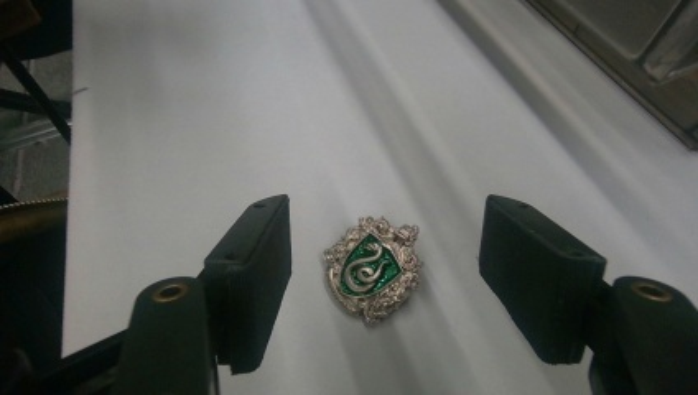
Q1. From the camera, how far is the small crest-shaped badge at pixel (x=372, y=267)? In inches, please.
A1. Around 5.1 in

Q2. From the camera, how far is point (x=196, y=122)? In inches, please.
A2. Around 7.3 in

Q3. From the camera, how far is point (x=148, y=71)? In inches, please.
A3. Around 8.1 in

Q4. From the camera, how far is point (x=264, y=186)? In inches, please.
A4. Around 6.4 in

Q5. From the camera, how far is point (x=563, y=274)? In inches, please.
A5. Around 2.6 in

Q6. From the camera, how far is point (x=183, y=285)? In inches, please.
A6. Around 2.5 in

